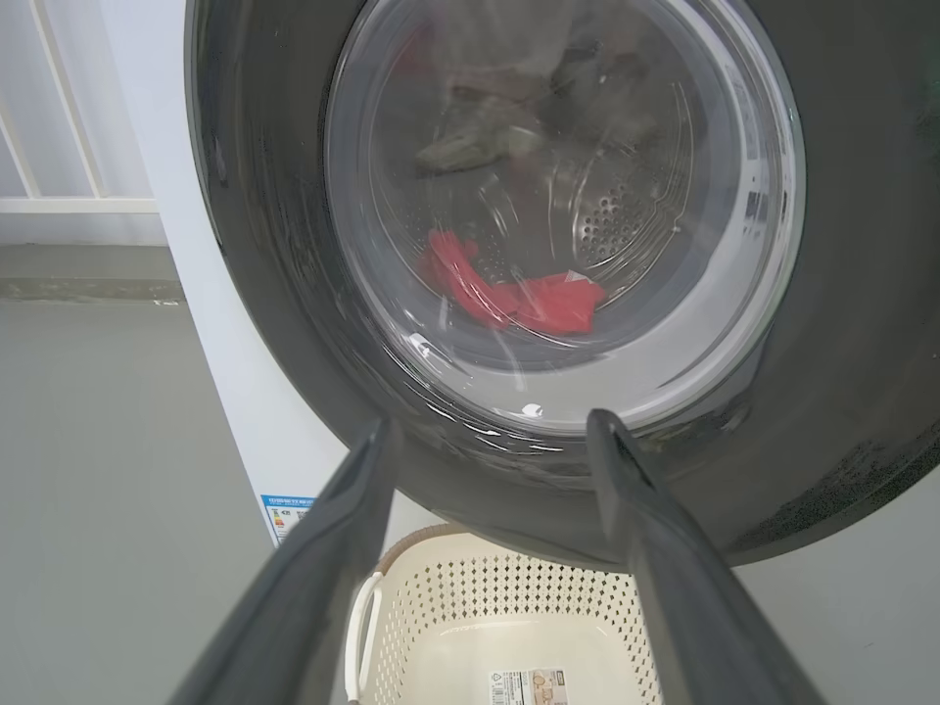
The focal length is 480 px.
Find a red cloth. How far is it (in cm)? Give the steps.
Location: (545, 305)
Endpoints: (422, 263), (591, 319)
Size in the image = sqrt((591 - 422)^2 + (319 - 263)^2) = 178 px
True size ≈ 17.2 cm
Distance = focal length * true size / size in the image = 480 * 17.2 / 178 = 46.4 cm
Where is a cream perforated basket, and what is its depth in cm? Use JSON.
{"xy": [481, 610], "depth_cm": 53.5}
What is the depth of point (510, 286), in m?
0.48
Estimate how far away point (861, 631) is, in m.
0.54
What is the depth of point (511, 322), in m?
0.48
